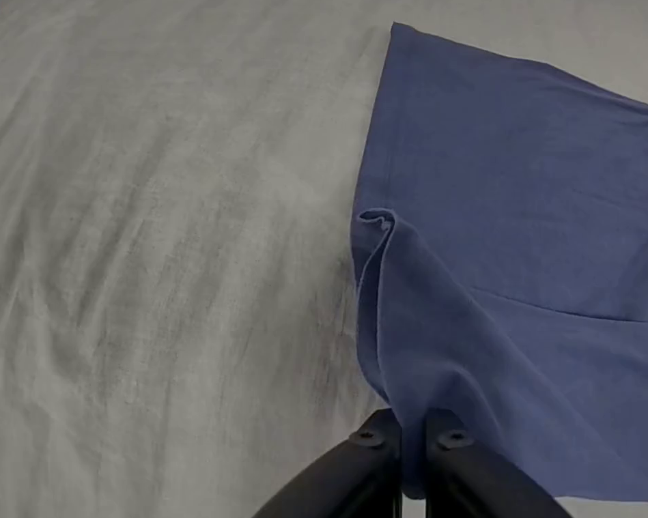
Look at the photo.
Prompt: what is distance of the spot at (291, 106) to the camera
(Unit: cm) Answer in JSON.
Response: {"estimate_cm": 27.5}

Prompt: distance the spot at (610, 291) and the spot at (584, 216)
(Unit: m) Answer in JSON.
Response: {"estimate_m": 0.059}

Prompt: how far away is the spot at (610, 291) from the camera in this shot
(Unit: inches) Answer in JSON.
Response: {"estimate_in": 7.9}

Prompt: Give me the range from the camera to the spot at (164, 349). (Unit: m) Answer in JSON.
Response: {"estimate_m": 0.194}

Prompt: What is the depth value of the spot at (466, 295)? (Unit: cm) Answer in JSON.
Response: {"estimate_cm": 19.3}

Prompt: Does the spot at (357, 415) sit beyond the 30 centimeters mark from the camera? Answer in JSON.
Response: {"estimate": false}

